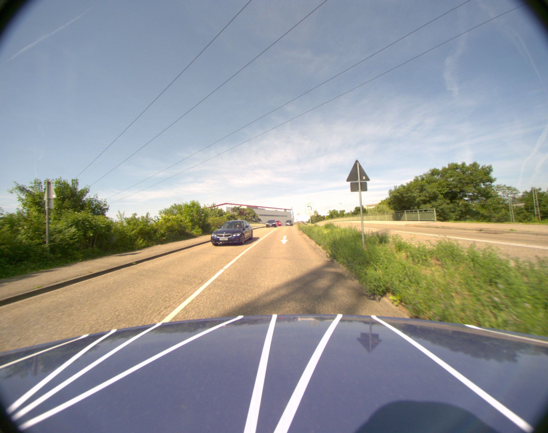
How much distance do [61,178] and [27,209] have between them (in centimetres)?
403

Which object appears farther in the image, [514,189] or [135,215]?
[514,189]

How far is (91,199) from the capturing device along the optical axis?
16.8 meters

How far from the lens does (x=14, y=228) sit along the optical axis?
22.3 feet

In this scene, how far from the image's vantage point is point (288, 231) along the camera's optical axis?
20.7 metres

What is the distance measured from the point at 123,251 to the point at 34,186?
1305 cm

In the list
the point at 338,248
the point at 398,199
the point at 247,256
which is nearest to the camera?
the point at 338,248

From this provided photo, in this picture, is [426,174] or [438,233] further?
[426,174]

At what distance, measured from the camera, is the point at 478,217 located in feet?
66.2

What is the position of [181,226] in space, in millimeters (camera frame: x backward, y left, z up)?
(-15251, 7424, -607)

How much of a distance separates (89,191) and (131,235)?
11.9 metres

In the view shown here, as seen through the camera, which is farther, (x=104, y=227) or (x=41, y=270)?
(x=104, y=227)

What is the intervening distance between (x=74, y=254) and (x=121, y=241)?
214 centimetres

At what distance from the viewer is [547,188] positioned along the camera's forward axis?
57119mm

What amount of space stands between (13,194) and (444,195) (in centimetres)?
3840

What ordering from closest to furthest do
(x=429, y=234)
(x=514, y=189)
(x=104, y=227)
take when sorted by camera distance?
(x=104, y=227), (x=429, y=234), (x=514, y=189)

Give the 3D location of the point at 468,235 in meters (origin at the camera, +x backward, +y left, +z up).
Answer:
(-9.56, -9.59, -0.82)

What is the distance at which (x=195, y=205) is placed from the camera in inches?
742

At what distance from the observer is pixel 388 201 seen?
2550cm

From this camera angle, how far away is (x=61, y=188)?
49.7 feet

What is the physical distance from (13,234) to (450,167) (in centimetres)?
3116

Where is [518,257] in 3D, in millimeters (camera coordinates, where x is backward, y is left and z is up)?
(-4835, -6117, -983)

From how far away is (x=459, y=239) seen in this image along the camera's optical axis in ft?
27.2
